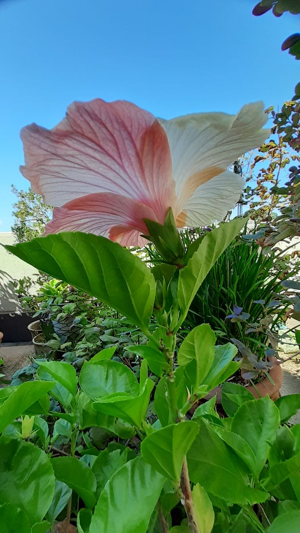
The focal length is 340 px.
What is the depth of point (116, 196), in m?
0.200
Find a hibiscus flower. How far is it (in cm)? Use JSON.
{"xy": [138, 167], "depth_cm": 19.9}
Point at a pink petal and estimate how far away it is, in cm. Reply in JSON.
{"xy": [101, 155], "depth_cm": 19.7}
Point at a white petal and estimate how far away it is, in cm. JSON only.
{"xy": [211, 144], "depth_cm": 19.3}
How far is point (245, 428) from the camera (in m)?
0.226
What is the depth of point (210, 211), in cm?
25.2
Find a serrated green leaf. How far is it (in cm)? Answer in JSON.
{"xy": [95, 270], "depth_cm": 16.1}
